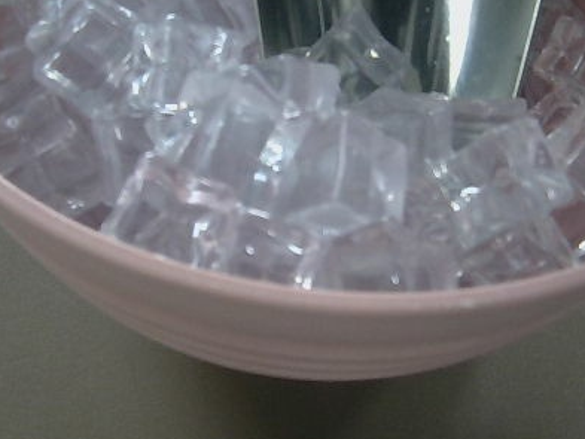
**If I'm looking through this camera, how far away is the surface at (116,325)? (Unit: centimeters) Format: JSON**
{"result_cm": 21.4}

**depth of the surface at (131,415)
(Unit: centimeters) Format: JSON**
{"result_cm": 20.0}

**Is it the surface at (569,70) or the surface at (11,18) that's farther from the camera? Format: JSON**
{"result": "surface at (569,70)"}

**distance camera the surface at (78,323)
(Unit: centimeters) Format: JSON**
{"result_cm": 21.3}

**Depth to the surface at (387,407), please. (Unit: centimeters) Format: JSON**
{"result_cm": 20.9}

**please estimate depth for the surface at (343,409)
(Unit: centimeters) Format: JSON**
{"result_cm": 20.7}

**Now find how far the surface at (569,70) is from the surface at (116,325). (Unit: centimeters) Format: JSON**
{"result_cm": 15.5}

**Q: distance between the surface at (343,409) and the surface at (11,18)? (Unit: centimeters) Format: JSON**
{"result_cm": 14.1}

